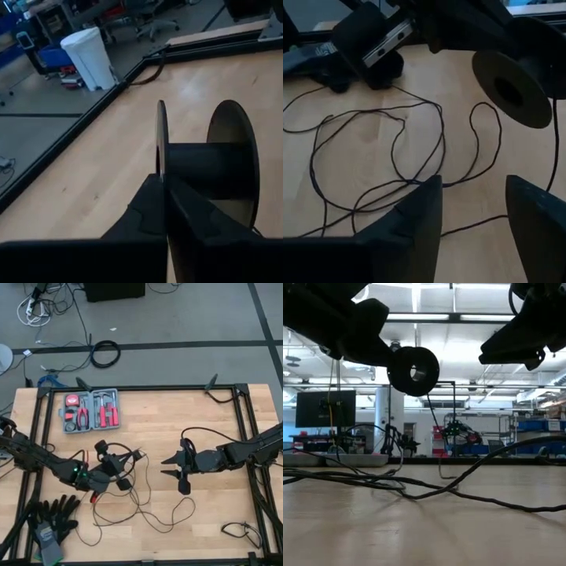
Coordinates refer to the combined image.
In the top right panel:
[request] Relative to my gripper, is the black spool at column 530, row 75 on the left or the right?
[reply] Right.
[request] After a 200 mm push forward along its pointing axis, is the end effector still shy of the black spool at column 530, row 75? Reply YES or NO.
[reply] NO.
